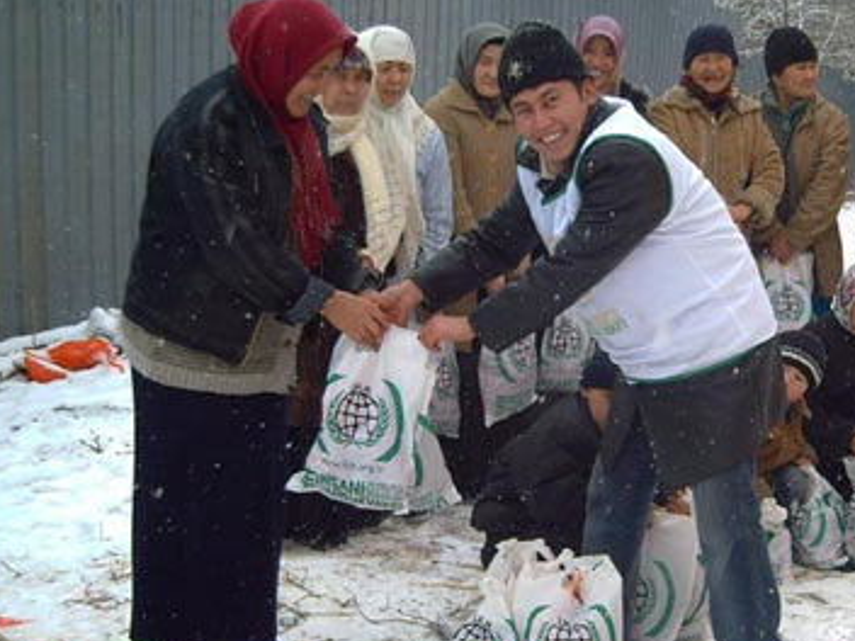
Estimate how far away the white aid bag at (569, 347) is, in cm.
540.6
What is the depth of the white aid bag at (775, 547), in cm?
468.8
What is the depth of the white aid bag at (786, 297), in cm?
590.2
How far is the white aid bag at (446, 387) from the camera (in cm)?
507.8
